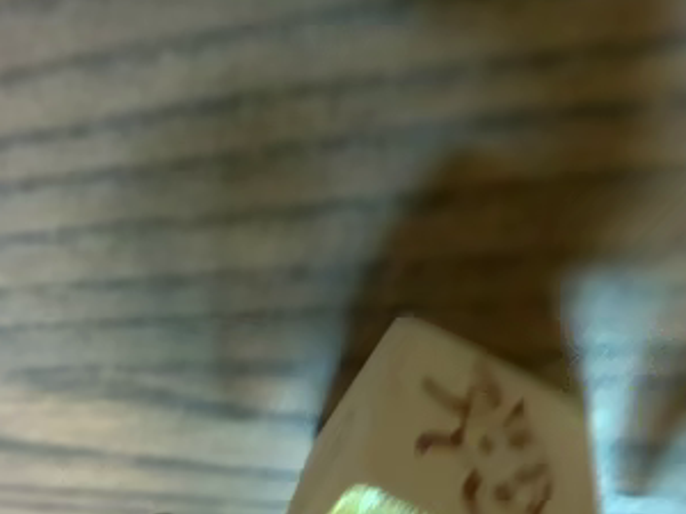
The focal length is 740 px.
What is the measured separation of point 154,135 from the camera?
9.0 centimetres

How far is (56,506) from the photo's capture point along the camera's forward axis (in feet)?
0.41

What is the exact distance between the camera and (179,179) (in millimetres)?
92

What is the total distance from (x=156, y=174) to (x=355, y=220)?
0.03 m

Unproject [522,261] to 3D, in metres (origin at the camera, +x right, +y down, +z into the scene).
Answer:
(0.021, 0.001, 0.087)

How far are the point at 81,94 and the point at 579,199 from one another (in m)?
0.06

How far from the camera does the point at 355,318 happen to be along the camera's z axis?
9.6 cm

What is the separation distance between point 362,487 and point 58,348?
5.8 cm

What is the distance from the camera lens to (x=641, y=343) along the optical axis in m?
0.09

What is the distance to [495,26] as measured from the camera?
7.6cm

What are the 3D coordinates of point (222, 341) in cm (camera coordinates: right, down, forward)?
(-1.6, 1.2, 10.2)

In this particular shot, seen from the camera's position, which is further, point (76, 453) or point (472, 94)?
point (76, 453)

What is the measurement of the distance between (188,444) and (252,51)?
0.06 m

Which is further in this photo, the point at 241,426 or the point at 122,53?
the point at 241,426

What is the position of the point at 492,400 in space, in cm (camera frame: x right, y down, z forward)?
(1.8, 1.7, 8.8)

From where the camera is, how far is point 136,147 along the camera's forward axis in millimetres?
92

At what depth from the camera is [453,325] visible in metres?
0.09

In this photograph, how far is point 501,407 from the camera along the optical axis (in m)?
0.09

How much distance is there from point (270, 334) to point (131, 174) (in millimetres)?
27

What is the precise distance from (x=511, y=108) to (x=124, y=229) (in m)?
0.05

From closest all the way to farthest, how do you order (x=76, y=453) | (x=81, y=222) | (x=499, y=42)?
(x=499, y=42) → (x=81, y=222) → (x=76, y=453)

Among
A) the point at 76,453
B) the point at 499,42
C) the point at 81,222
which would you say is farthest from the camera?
the point at 76,453
